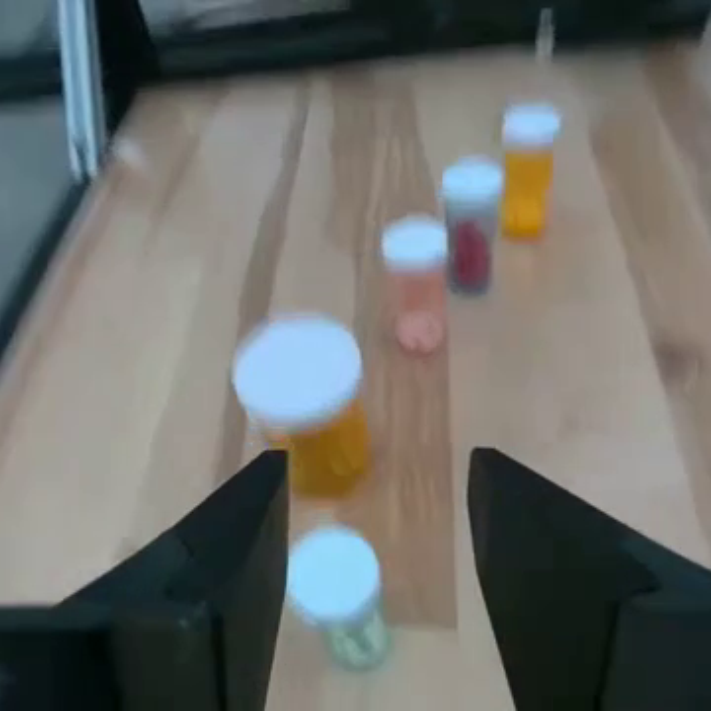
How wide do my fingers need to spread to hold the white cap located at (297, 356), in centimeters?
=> 4.5 cm
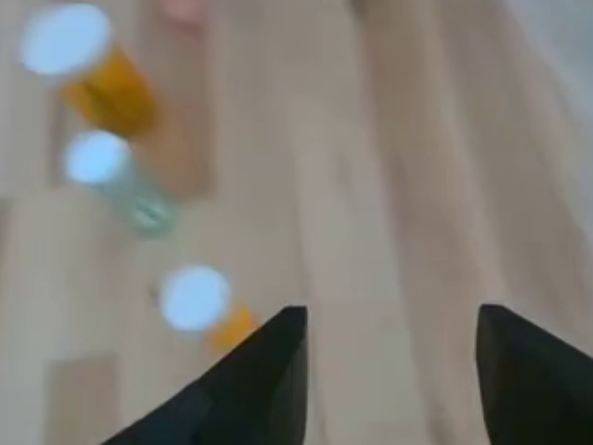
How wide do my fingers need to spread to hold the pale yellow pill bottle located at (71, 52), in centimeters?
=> 3.8 cm
